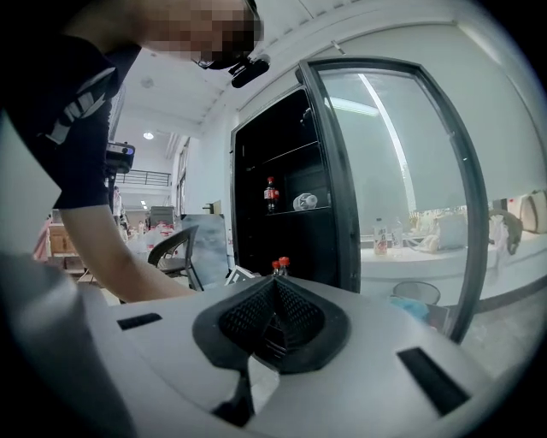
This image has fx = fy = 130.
1. Of the point at (x=378, y=263) and the point at (x=204, y=209), which has the smaller depth?
The point at (x=378, y=263)
2. Can you tell if the point at (x=220, y=174) is more than 8 feet away from the camera? Write 1 for yes and 0 for no.
0
3. How far is the point at (x=282, y=97) from me, looking through this camera in feet?
About 1.1 feet
4. How far is the point at (x=216, y=256) to the point at (x=187, y=298) in feet?
About 5.3 feet
5. What depth does the camera see the point at (x=216, y=256) at in feet?
About 4.8 feet
6. What's the z-distance of the point at (x=187, y=298) from the camera in feet?
About 0.2 feet
7. camera to the point at (x=203, y=257) distance pls
Answer in feet.
About 4.4 feet
